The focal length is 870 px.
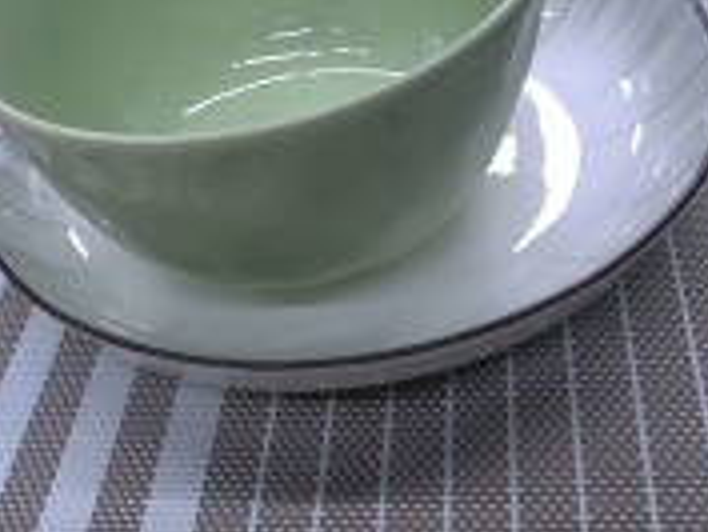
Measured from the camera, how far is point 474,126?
16.6cm

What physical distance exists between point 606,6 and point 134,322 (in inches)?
6.03

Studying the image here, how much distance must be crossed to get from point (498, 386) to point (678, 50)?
9.8 centimetres

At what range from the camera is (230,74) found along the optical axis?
237 millimetres

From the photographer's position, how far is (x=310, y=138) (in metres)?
0.139

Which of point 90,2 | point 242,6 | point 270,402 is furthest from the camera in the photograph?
point 242,6

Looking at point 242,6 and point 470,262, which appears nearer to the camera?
point 470,262

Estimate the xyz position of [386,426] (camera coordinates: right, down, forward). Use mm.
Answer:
(7, 34, 182)

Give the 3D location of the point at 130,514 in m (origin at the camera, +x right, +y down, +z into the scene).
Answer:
(-0.046, 0.051, 0.175)

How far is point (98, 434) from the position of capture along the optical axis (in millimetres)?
191

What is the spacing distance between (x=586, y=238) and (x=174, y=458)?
0.104m

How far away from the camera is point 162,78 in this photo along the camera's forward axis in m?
0.229

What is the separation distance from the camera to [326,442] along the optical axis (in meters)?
0.181

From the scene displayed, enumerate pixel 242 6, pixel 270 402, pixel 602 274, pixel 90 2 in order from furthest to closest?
pixel 242 6
pixel 90 2
pixel 270 402
pixel 602 274

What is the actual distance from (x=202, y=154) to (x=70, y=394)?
88mm

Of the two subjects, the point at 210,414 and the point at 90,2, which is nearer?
the point at 210,414

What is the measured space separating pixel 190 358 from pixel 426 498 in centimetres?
5.4

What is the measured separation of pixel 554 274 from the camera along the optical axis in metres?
0.194

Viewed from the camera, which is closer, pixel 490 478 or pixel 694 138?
pixel 490 478

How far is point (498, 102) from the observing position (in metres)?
0.169

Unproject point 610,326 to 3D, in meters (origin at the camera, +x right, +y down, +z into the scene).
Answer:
(0.056, 0.014, 0.193)

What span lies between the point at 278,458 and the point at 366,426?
0.020 m

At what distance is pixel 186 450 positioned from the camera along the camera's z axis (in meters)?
0.184
